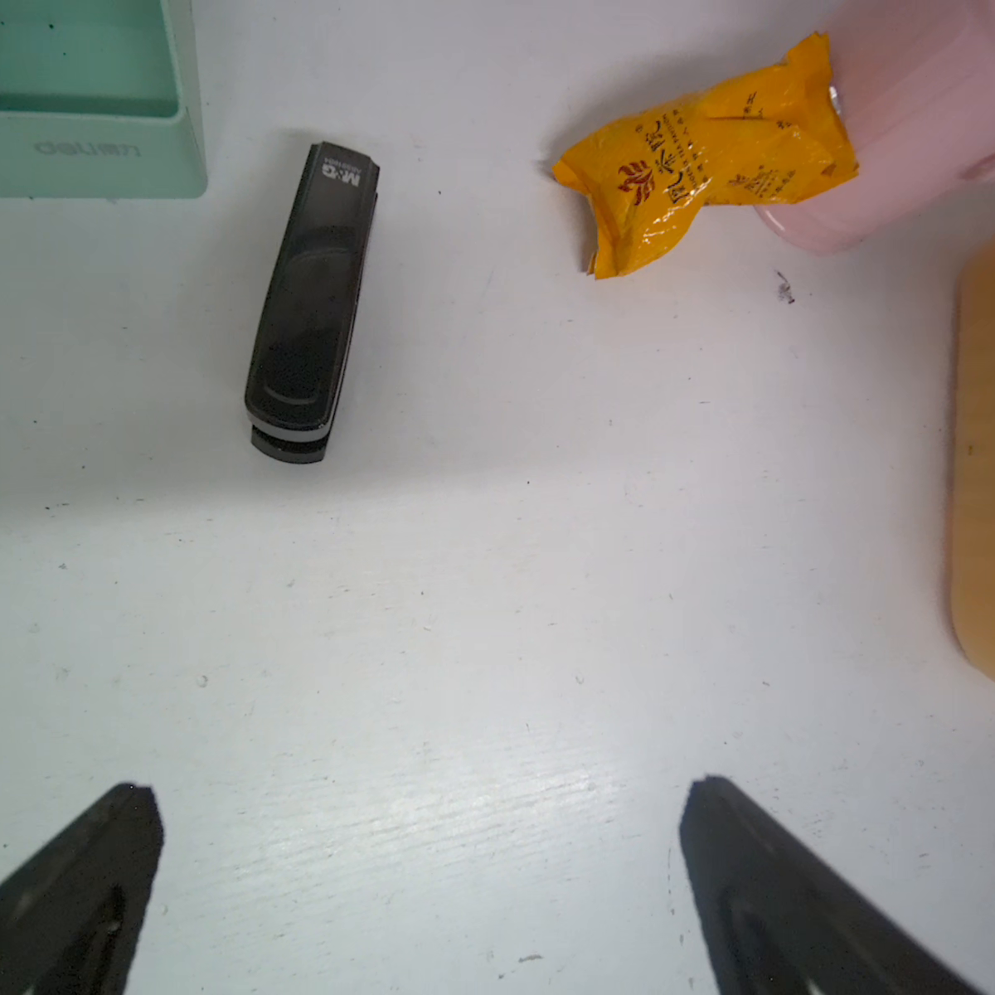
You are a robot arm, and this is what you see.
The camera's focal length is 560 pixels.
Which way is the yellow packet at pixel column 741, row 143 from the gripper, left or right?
right
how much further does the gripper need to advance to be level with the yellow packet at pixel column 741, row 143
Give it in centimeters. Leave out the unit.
18.6
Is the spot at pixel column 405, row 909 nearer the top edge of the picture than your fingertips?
no
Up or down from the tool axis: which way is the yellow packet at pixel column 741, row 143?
up
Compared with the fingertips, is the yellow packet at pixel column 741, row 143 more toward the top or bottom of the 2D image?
top
